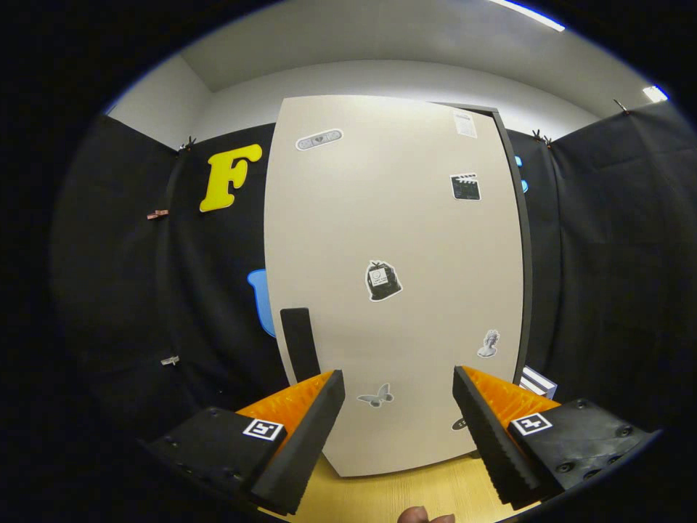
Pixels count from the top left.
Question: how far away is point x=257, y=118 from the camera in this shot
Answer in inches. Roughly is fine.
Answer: Its depth is about 33 inches.

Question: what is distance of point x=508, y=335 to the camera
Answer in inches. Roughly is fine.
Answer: Roughly 11 inches.

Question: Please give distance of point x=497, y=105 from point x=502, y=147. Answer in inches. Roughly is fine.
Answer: I'd say 39 inches.

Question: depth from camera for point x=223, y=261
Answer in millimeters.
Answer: Roughly 790 millimeters.

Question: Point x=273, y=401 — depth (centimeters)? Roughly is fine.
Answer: It's about 10 centimeters away.

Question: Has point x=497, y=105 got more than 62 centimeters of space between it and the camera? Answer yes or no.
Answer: Yes

